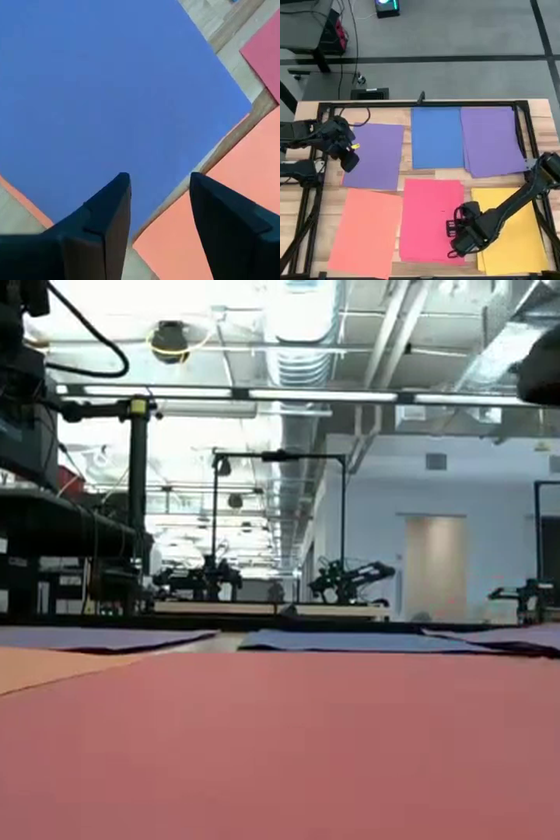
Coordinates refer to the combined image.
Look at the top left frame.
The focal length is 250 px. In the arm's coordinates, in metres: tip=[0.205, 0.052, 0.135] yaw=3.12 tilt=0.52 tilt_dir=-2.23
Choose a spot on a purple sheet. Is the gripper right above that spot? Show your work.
Purple sheet: at (61, 93)
Where the gripper would land: (105, 171)
Offset right in the picture ≈ -0.041 m
Offset up in the picture ≈ 0.071 m
Picture right, in the arm's axes = (cos(yaw), sin(yaw)) = (cos(3.12), sin(3.12)) = (-1.000, 0.022)
Picture up, in the arm's axes = (-sin(yaw), cos(yaw)) = (-0.022, -1.000)
Move = offset right × picture right + offset up × picture up = -0.041 × (-1.000, 0.022) + 0.071 × (-0.022, -1.000) = (0.039, -0.072) m
Target = tip + move = (0.205, 0.052) + (0.039, -0.072) = (0.244, -0.020) m
Distance to move = √(0.039² + (-0.072)²) = 0.082 m
Lined up (within 0.02 m)? 0.082 ≥ 0.02, so no
